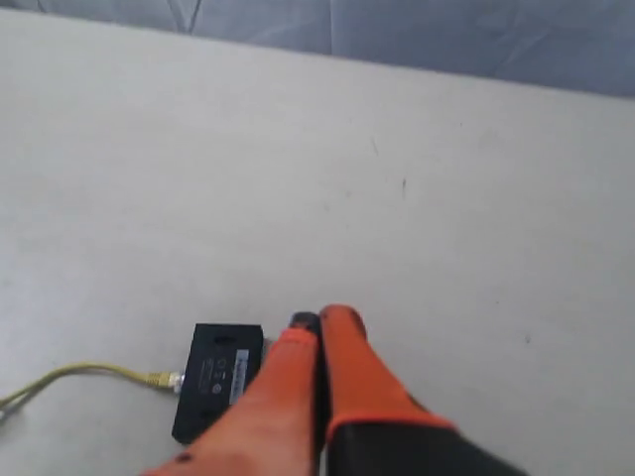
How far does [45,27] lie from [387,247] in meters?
0.607

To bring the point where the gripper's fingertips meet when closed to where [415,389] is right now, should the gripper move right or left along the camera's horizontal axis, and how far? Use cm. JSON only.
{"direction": "right", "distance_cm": 7.5}

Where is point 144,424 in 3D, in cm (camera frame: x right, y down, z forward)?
(-13.1, 15.7, 37.5)

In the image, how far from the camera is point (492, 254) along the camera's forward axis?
17.73 inches

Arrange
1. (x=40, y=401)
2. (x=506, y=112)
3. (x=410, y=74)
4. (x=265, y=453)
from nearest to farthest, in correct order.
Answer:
(x=265, y=453) < (x=40, y=401) < (x=506, y=112) < (x=410, y=74)

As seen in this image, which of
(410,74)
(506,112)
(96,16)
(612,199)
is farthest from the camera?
(96,16)

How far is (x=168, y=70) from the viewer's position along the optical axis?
63.7 cm

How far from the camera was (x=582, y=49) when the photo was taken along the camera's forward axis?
644mm

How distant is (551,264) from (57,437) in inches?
16.92

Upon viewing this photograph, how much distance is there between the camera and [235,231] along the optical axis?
0.480 meters

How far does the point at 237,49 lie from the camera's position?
65.9cm

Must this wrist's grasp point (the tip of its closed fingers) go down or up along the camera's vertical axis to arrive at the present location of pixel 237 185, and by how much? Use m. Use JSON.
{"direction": "up", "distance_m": 0.067}

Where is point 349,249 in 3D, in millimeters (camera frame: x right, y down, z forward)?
(31, 30, 461)

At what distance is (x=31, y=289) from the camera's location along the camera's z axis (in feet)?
1.481

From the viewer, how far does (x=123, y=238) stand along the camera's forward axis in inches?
18.95

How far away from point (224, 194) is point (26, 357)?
22.5 centimetres

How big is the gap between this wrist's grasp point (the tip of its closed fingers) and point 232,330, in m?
0.285

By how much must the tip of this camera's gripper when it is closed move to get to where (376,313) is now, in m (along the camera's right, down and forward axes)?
(0.050, 0.049, 0.301)

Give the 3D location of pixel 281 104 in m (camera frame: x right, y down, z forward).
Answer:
(-0.043, -0.136, 0.588)

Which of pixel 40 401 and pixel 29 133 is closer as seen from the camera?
pixel 40 401

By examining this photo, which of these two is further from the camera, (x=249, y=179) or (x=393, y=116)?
(x=393, y=116)

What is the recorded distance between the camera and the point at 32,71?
65.1 cm

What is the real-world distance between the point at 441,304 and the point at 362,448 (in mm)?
376

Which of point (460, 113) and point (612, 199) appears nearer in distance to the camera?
point (612, 199)

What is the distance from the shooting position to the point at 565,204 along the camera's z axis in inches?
18.87

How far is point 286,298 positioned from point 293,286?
1.4 cm

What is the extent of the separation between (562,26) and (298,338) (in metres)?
0.676
